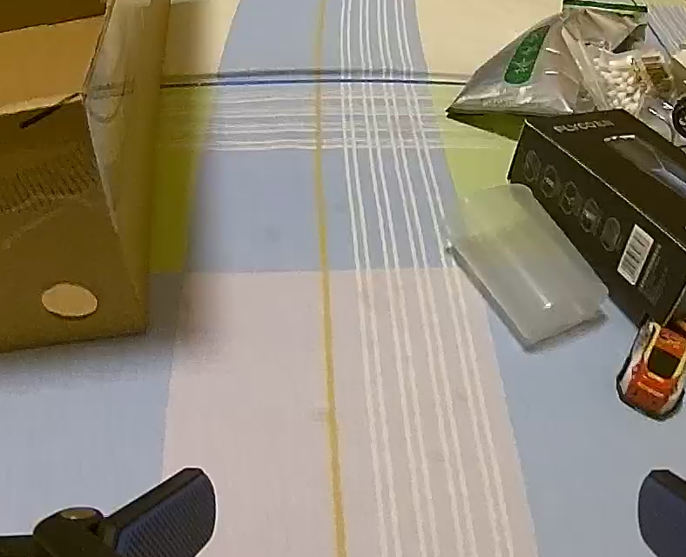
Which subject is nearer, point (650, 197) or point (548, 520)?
point (548, 520)

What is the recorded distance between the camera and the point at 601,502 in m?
0.241

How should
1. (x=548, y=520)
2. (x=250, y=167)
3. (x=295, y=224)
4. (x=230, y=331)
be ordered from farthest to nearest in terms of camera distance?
(x=250, y=167) > (x=295, y=224) > (x=230, y=331) > (x=548, y=520)

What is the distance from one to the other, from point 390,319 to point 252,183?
12.0cm

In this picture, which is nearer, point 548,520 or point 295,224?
point 548,520

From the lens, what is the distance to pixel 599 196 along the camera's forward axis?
0.294 metres

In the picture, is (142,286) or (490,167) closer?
(142,286)

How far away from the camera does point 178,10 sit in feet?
1.622

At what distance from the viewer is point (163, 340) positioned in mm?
291

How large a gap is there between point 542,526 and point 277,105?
30.0cm

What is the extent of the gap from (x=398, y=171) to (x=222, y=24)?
0.214 m

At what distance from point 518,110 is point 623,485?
0.240 meters

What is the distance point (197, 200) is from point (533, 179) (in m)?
0.184

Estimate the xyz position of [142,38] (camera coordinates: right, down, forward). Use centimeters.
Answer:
(-11.0, -12.8, 32.2)

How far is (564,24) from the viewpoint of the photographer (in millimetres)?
420

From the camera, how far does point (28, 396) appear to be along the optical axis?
268 millimetres

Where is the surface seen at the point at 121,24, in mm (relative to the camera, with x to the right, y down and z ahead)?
(-99, -110, 257)

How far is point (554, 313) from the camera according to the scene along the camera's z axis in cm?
30.0

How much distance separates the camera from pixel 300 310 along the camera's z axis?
12.01 inches

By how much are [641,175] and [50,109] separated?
263mm

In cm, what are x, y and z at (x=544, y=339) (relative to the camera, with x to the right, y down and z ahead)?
(9.5, 2.9, 29.6)

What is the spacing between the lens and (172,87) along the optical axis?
42.3 cm

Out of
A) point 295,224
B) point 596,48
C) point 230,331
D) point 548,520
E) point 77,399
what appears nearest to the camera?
point 548,520
